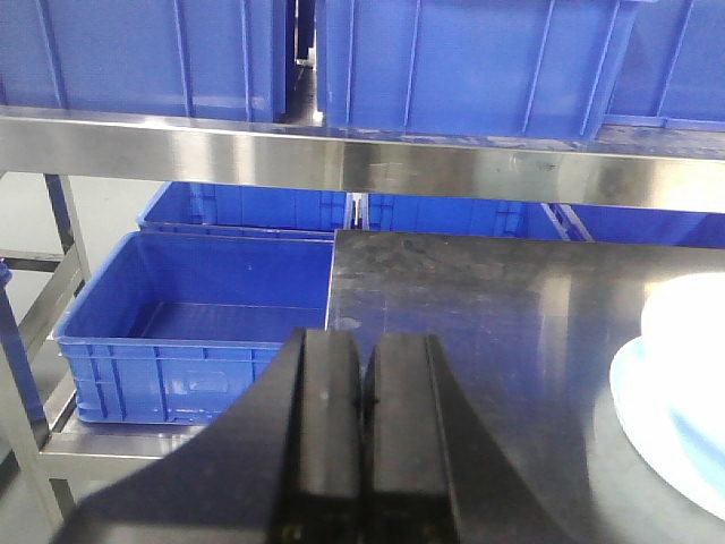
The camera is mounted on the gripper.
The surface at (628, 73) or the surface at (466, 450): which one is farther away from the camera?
surface at (628, 73)
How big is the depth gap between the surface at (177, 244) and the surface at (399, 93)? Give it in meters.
0.469
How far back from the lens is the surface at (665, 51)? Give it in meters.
0.671
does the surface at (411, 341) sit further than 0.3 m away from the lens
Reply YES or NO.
NO
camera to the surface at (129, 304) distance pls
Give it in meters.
1.033
